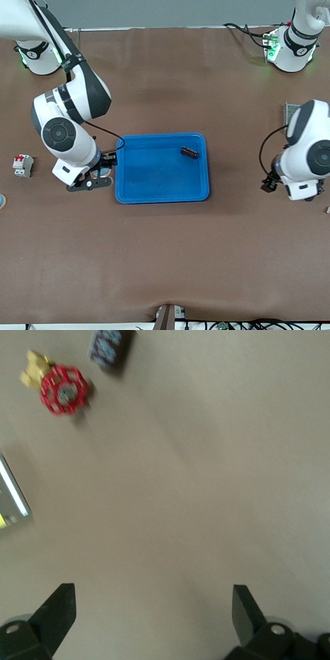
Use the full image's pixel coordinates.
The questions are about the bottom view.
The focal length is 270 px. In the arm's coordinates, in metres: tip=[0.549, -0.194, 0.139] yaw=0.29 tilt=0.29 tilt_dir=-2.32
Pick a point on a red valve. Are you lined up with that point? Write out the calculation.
Red valve: pixel (63, 389)
Spot straight below the gripper: (193, 523)
Gap right in the image ≈ -0.125 m
Gap up in the image ≈ 0.146 m
Image right, in the arm's axes = (cos(yaw), sin(yaw)) = (cos(0.29), sin(0.29)) = (0.958, 0.286)
Image up, in the arm's axes = (-sin(yaw), cos(yaw)) = (-0.286, 0.958)
Move = gap right × image right + gap up × image up = -0.125 × (0.958, 0.286) + 0.146 × (-0.286, 0.958) = (-0.162, 0.104) m
Goal = tip + move = (0.549, -0.194) + (-0.162, 0.104) = (0.387, -0.090) m
Distance to move = √((-0.162)² + 0.104²) = 0.193 m
Lined up (within 0.02 m)? 0.193 ≥ 0.02, so no
